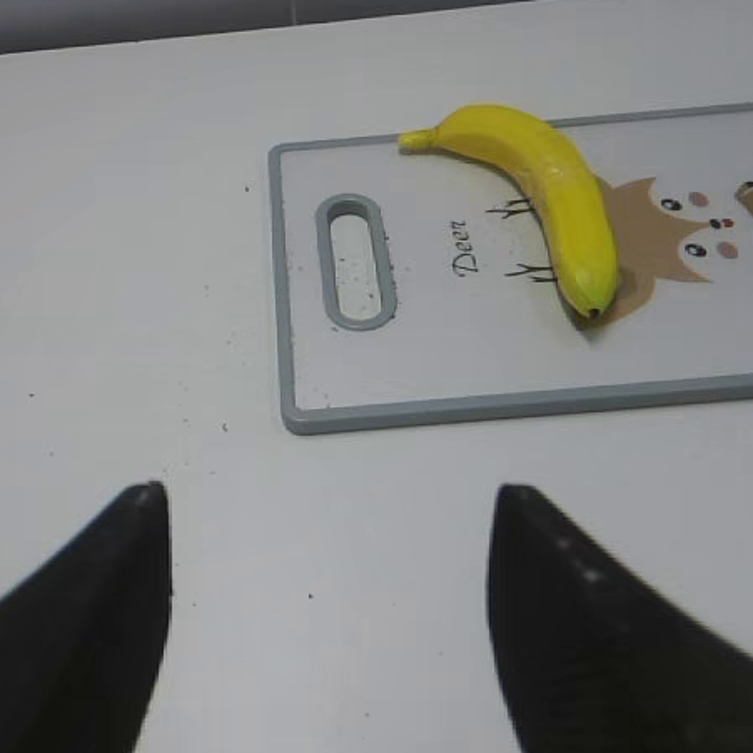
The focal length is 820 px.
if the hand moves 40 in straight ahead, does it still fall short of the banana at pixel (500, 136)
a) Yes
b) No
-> b
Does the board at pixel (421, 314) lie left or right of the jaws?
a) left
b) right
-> b
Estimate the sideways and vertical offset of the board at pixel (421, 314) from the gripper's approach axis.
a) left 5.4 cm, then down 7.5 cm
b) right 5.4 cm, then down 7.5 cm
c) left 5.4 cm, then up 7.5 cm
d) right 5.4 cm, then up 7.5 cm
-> b
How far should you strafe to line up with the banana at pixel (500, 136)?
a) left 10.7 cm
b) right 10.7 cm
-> b
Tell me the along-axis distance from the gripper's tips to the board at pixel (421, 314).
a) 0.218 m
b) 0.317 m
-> b
